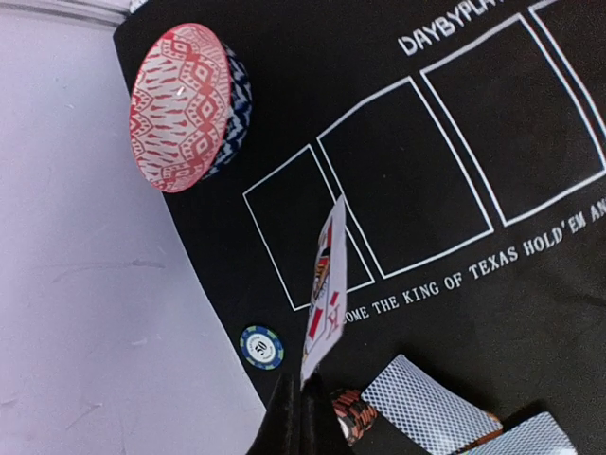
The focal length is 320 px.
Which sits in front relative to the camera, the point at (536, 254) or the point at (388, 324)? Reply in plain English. The point at (536, 254) is nearer the lens.
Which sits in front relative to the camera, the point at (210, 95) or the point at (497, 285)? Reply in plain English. The point at (497, 285) is nearer the lens.
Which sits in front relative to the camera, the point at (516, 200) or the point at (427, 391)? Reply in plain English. The point at (516, 200) is nearer the lens.
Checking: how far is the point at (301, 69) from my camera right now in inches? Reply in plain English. Roughly 7.8 in from the viewpoint.
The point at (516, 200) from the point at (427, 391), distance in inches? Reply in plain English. I get 4.9 in.
